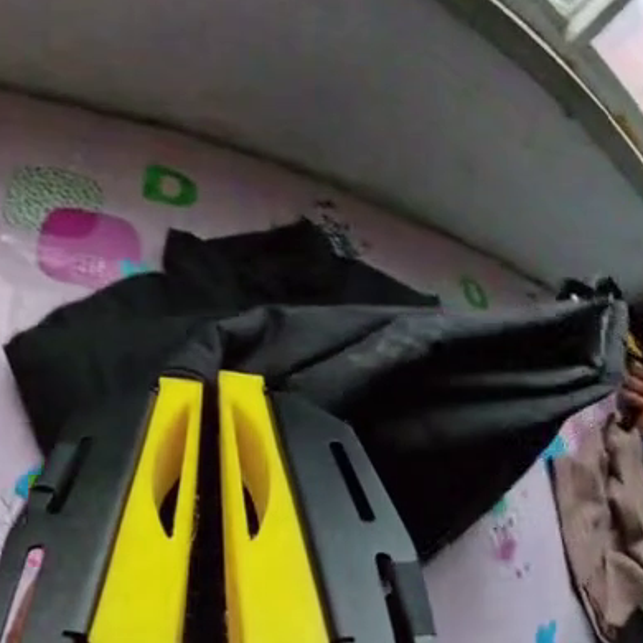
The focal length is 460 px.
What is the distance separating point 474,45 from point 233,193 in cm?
37.5

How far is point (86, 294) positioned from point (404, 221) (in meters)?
0.562

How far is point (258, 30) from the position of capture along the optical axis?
0.498 m

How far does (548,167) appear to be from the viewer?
74.9 cm

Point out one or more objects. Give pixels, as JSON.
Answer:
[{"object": "brown garment", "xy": [612, 526]}, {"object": "black jacket", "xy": [384, 370]}]

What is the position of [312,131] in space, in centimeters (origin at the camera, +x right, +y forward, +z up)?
(-0.3, 63.9, 26.8)

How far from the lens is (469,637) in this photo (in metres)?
0.464

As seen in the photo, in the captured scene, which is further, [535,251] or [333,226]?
[535,251]

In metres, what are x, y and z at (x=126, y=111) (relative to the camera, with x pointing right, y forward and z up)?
(-0.240, 0.546, 0.286)

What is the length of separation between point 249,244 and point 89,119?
0.267 metres

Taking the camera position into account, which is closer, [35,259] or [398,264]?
[35,259]

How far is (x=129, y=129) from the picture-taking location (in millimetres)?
542

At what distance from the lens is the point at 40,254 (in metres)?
0.386

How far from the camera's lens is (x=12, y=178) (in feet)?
1.334

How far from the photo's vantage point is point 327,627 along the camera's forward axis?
62 millimetres

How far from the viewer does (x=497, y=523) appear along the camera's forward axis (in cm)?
57.9

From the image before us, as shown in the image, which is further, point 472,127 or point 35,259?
point 472,127

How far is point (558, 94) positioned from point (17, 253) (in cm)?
72.7
